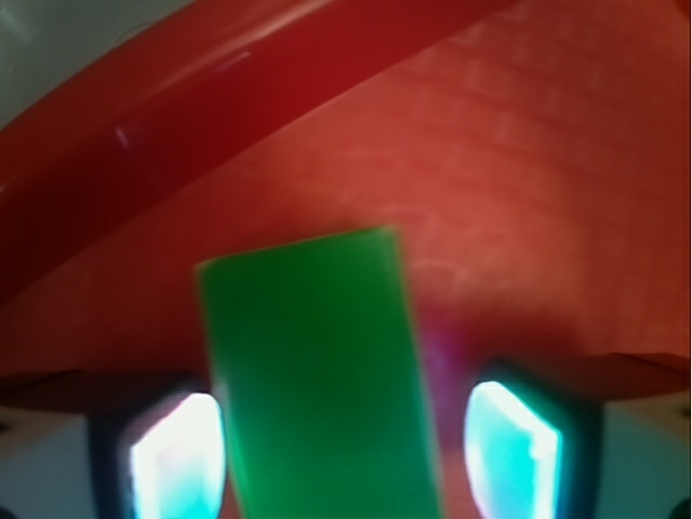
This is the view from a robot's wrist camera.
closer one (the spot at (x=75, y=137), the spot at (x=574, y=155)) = The spot at (x=75, y=137).
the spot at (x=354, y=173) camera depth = 2.5 in.
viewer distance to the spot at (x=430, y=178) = 2.6 in.
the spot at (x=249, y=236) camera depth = 2.5 in.
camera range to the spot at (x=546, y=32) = 2.6 in.
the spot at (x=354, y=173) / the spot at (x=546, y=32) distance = 1.9 in.
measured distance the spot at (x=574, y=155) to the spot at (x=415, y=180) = 1.3 in.
